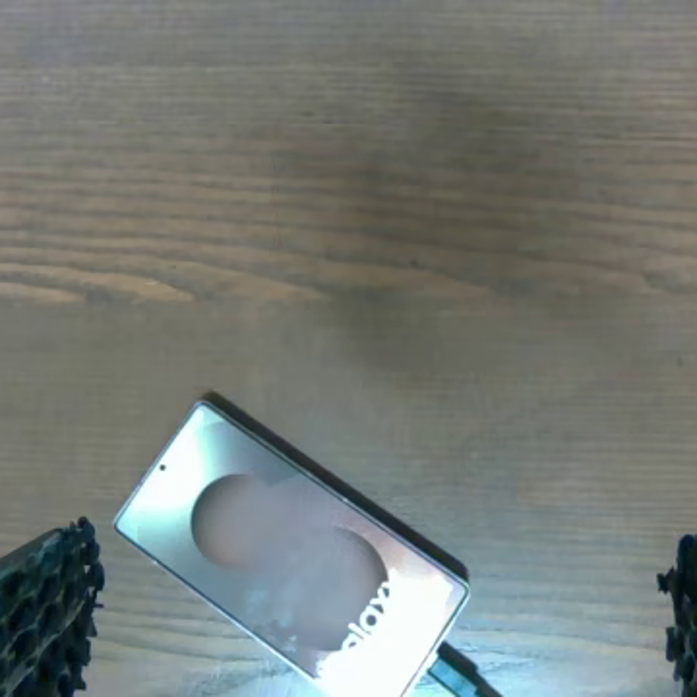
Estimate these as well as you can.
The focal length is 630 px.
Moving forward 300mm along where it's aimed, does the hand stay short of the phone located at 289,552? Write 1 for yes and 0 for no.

0

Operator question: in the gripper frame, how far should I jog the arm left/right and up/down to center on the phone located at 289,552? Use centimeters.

Left: 5.2cm; down: 14.8cm

